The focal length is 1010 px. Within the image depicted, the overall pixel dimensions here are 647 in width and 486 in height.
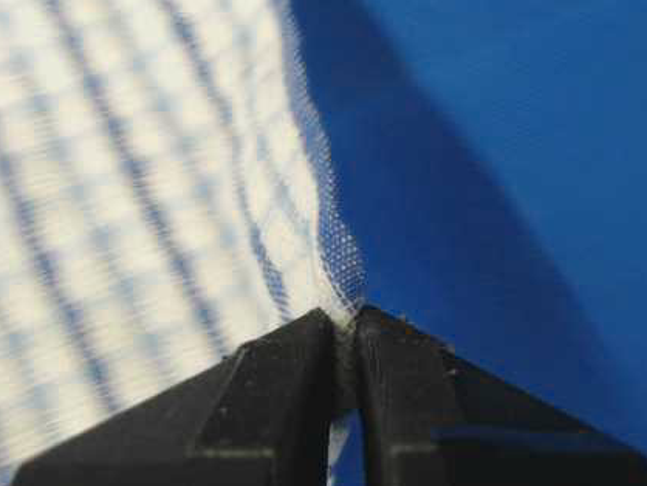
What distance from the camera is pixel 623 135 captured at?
8.93 inches

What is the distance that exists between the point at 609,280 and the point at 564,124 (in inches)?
1.52

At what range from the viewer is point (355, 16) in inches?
9.50

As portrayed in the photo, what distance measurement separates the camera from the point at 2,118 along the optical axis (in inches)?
8.61

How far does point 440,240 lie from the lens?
0.219 metres

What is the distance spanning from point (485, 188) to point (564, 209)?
1.8 centimetres

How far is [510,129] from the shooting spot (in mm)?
229

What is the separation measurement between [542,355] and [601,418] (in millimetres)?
17

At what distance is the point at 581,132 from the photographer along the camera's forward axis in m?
0.228

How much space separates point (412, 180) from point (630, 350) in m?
0.060

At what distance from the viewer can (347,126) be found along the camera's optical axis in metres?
0.230

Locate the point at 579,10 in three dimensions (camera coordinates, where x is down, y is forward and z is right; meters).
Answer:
(-0.055, 0.240, 0.061)

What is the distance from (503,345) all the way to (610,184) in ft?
0.148

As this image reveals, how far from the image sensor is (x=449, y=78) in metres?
0.234

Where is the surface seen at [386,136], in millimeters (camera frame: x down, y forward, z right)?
(-24, 229, 14)

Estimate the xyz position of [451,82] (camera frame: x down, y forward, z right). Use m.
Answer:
(-0.037, 0.234, 0.030)

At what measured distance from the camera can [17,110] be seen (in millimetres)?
219

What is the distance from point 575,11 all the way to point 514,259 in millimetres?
66
